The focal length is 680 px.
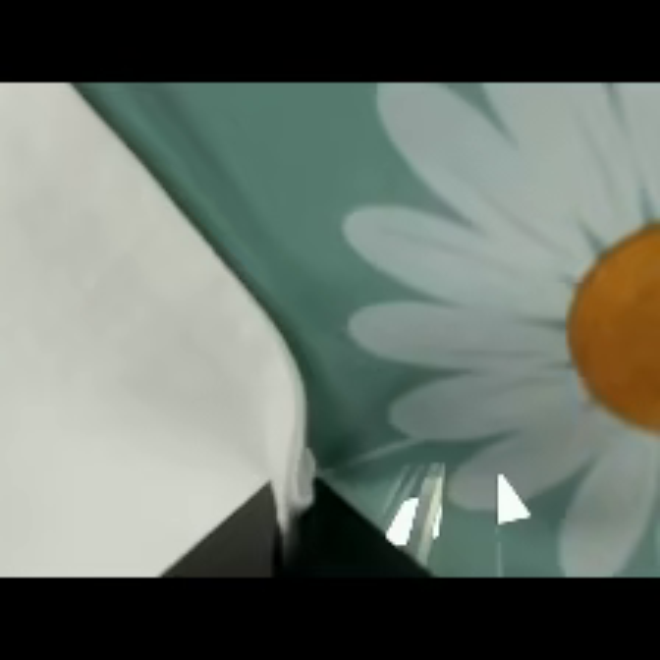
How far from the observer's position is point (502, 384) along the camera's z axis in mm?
147

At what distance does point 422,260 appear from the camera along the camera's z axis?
139mm

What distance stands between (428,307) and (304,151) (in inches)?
1.64

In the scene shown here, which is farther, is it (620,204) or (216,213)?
(216,213)

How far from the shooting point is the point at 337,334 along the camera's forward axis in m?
0.161

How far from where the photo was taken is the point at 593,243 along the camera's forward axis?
4.74 inches

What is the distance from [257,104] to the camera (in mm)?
136

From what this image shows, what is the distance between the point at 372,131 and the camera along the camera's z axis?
128mm

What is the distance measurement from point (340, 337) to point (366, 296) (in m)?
0.014

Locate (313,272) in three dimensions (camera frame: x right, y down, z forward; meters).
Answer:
(0.006, -0.021, 0.154)

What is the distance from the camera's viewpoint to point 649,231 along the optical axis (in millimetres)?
115

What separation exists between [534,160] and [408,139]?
0.076 feet

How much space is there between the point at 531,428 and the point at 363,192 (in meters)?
0.063

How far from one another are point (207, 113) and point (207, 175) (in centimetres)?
1.4

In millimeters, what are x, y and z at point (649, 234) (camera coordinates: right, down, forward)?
(62, -23, 115)

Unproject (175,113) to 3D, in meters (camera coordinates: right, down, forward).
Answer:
(-0.024, -0.056, 0.148)

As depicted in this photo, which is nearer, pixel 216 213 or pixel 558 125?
pixel 558 125

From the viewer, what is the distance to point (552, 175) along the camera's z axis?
117 millimetres

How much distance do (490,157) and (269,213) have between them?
50 millimetres

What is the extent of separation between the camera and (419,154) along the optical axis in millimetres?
126
